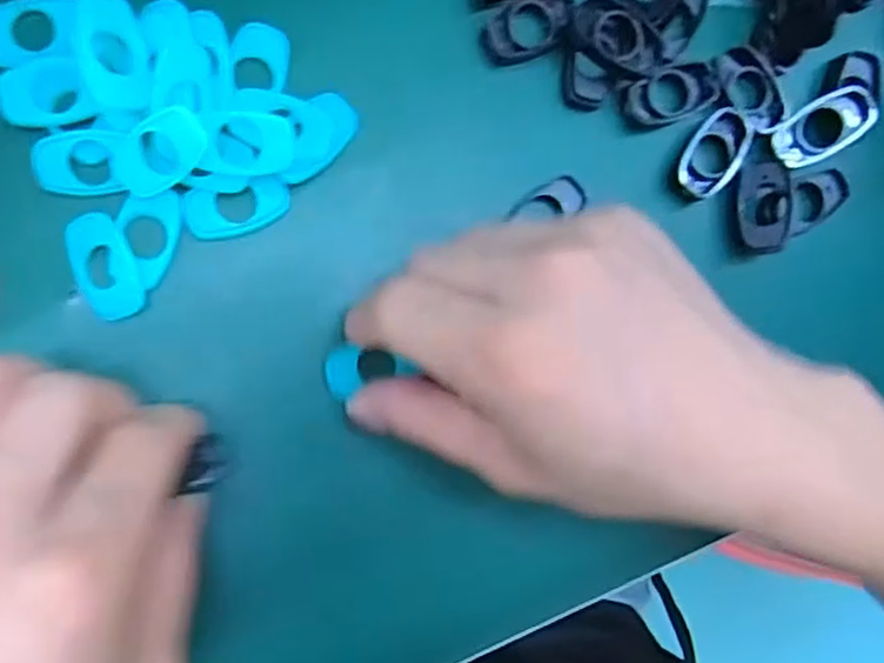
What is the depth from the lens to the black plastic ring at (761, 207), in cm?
26.3
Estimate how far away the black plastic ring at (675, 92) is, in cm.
25.7
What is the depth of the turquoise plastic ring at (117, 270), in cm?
23.2
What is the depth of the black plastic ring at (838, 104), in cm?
26.0
